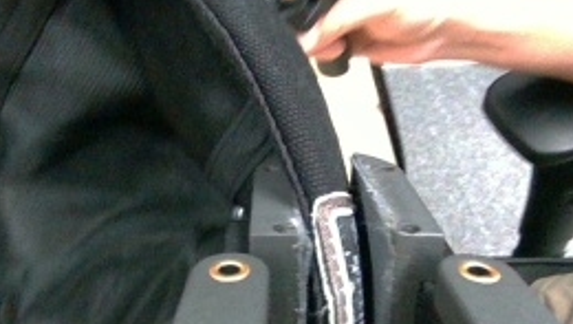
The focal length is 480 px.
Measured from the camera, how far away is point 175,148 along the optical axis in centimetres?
20.8

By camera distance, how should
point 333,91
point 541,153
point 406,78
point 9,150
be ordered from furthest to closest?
point 406,78 > point 333,91 > point 541,153 > point 9,150

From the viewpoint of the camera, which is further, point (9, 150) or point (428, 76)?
point (428, 76)

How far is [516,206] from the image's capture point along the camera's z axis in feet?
3.700

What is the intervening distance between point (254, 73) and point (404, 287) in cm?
4.5

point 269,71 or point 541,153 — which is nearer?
point 269,71

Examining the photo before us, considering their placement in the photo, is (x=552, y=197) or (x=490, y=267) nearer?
(x=490, y=267)

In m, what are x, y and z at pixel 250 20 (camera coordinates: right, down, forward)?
(-0.007, -0.026, 0.087)

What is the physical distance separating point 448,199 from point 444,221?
0.200 ft

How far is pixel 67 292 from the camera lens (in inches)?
8.18

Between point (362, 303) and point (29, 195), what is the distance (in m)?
0.180

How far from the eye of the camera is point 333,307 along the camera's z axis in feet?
0.272

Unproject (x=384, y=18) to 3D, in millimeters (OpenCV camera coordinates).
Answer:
(54, -79, 264)

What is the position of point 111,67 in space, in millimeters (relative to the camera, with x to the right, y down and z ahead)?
(-70, -38, 190)

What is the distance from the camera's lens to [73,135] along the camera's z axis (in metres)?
0.200

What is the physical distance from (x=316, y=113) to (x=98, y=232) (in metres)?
0.158

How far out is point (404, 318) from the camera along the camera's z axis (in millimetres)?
80

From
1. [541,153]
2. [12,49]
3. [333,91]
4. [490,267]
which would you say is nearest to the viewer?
[490,267]

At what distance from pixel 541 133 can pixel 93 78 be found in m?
0.326

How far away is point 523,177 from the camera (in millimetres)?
1171

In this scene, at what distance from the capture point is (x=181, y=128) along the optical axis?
199mm

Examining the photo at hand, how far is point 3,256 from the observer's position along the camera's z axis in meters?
0.209

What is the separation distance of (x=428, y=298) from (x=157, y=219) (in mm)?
158
